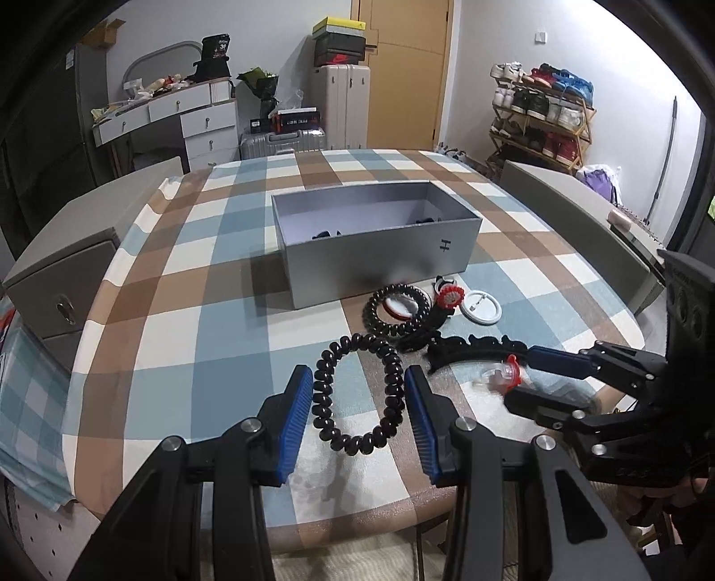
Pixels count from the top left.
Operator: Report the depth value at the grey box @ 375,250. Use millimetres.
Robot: around 214 mm
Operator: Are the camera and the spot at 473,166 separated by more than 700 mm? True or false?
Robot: true
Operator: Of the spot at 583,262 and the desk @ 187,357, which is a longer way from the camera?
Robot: the spot at 583,262
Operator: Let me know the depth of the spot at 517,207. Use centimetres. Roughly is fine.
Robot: around 43 cm
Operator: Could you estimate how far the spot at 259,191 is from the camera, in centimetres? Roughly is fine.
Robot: around 41 cm
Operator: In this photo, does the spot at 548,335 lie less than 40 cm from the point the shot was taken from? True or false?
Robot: true
